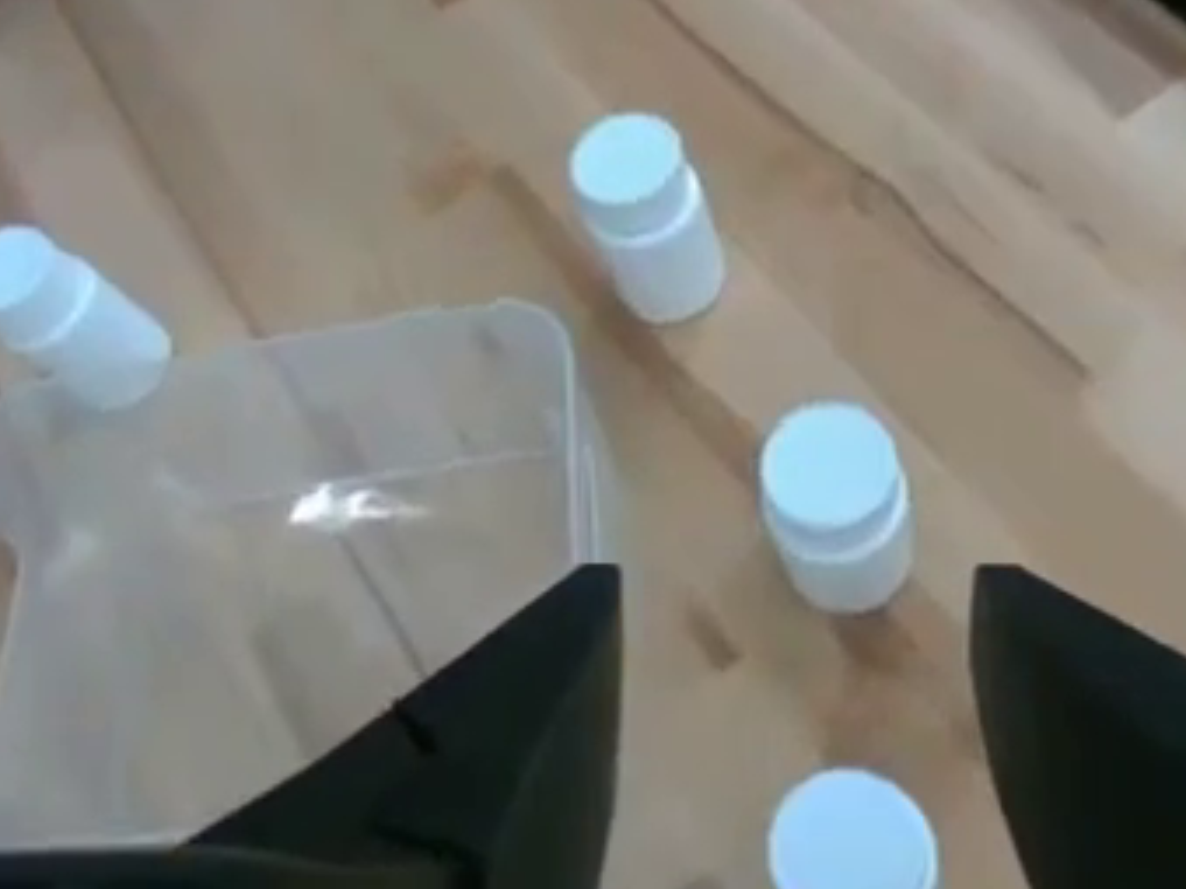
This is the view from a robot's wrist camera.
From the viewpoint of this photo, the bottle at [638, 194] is 14 inches away.
